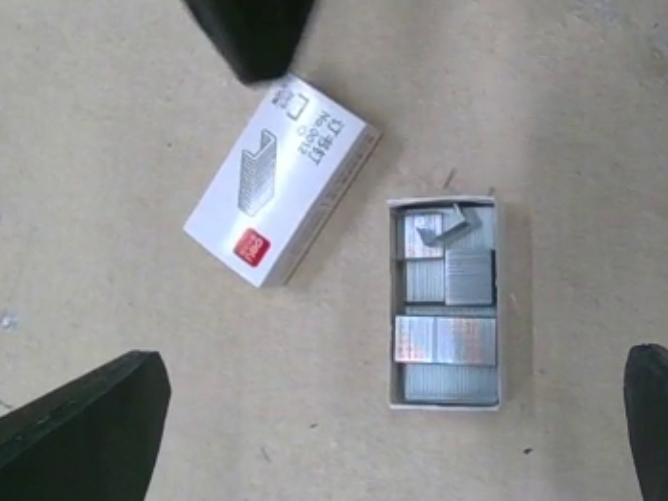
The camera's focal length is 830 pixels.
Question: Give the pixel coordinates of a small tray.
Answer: [448, 404]

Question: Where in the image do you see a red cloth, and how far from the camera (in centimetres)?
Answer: I'd need a view that shows the red cloth, and this one doesn't.

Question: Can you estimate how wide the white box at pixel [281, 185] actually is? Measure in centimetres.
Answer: About 3.3 cm, judging by the image.

